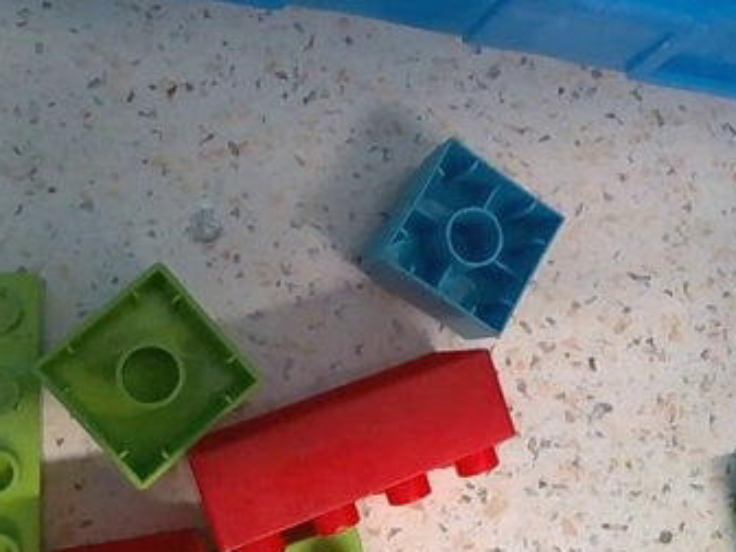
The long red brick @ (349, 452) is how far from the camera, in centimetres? Roughly 16.4 centimetres from the viewpoint.
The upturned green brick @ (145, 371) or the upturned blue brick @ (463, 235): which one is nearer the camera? The upturned green brick sits closer.
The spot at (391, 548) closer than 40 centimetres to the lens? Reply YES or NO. YES
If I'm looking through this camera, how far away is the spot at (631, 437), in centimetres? 21.5 centimetres.
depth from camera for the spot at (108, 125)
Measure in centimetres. The depth is 19.0 centimetres.
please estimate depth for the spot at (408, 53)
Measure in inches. Approximately 8.3 inches.
